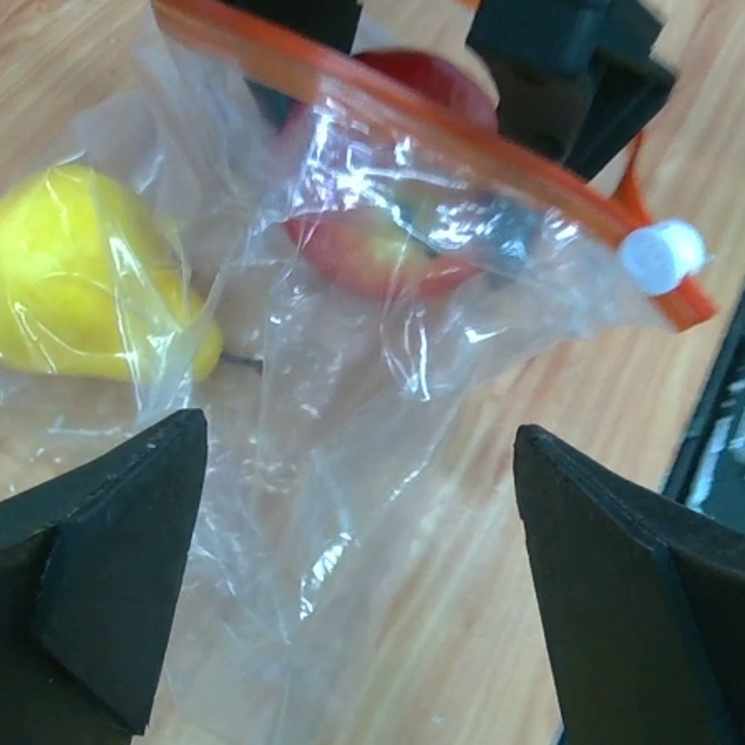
fingertip-to-yellow pear distance:
4.5 inches
fingertip-to-white slider distance:
3.0 inches
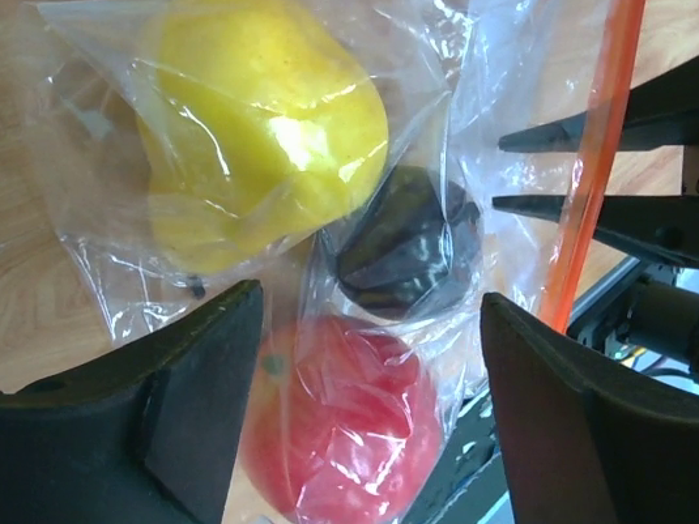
fingertip-to-yellow fruit distance:
2.3 inches
